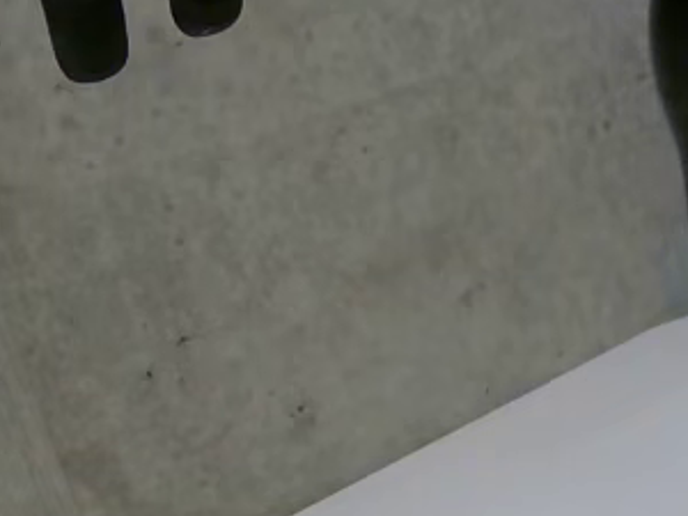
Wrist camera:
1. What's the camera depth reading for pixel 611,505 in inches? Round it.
22
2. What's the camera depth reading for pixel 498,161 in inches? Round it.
35
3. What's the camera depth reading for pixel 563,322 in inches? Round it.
36
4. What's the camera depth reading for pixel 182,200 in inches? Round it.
28
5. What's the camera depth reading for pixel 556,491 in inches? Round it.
24
